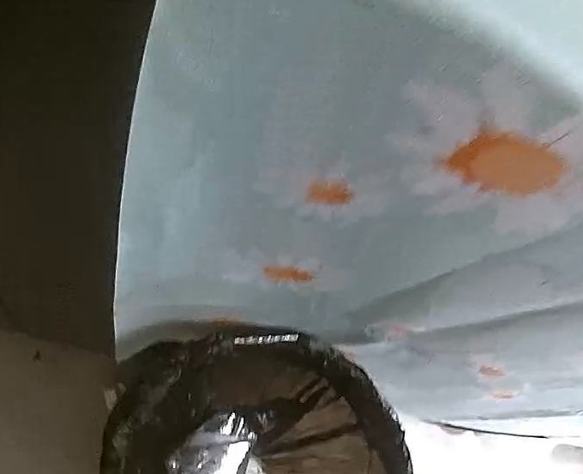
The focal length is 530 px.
Q: distance between point (x=453, y=463) and point (x=138, y=74)?
[a] 110 centimeters
[b] 65 centimeters
[c] 38 centimeters
[d] 188 centimeters
a
What distance is point (x=138, y=74) from the camera at?
[a] 11 centimeters
[b] 44 centimeters
[c] 5 centimeters
[d] 22 centimeters
a
I'd like the distance from the camera to point (x=465, y=127).
[a] 6 centimeters
[b] 18 centimeters
[c] 3 centimeters
[d] 10 centimeters
d
How far is point (x=442, y=51) from me, looking through this camera?
[a] 35 centimeters
[b] 9 centimeters
[c] 17 centimeters
[d] 70 centimeters
b
what is distance of point (x=453, y=463) to the camera
[a] 101 centimeters
[b] 186 centimeters
a
Work out how far point (x=417, y=41) is from the camera's viewpoint.
[a] 8 centimeters
[b] 4 centimeters
[c] 17 centimeters
a
Between point (x=485, y=464) and point (x=399, y=315), how far is it?
[a] 165 centimeters
[b] 96 centimeters
b
depth check: point (x=399, y=315) beyond point (x=485, y=464)?
[a] No
[b] Yes
a
